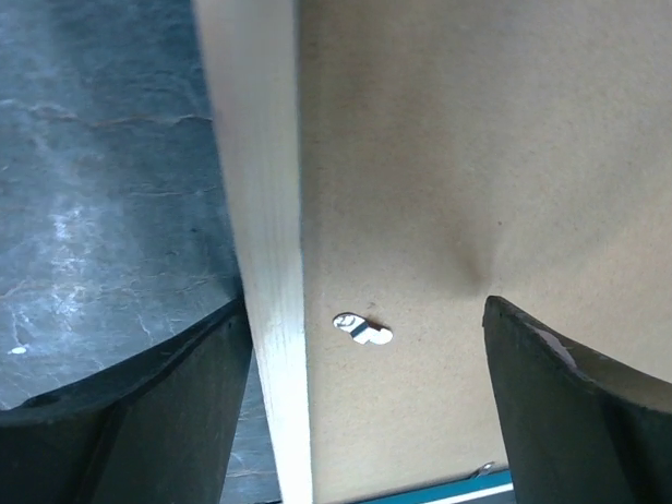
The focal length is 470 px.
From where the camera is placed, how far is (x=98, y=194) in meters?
0.114

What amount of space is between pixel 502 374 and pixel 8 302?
13.5 centimetres

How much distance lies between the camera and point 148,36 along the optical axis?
0.090 m

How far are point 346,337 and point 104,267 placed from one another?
0.078m

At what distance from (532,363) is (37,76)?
115 millimetres

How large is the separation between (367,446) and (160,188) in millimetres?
174

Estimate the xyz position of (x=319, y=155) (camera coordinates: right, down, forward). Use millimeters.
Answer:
(-4, -22, 111)

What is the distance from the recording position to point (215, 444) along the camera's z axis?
115mm

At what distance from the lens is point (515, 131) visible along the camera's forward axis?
114 mm

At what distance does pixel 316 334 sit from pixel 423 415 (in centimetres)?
9.2

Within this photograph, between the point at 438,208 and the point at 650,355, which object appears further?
the point at 650,355

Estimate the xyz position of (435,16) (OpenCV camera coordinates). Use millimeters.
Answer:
(20, -47, 92)

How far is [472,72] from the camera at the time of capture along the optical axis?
101 millimetres

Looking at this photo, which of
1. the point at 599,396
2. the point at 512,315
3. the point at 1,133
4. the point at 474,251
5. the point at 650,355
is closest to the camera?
the point at 599,396

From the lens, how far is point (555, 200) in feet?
0.436

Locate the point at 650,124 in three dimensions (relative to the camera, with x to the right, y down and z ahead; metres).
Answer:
(0.084, -0.034, 0.119)

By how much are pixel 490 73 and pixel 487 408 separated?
0.177 metres

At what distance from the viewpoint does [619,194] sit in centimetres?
13.6

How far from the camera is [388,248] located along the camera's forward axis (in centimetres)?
13.6

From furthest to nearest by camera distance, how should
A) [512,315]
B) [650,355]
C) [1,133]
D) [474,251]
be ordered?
1. [650,355]
2. [474,251]
3. [512,315]
4. [1,133]

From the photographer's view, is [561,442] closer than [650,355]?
Yes

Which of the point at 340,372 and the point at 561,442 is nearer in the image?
the point at 561,442

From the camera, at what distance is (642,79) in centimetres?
10.8
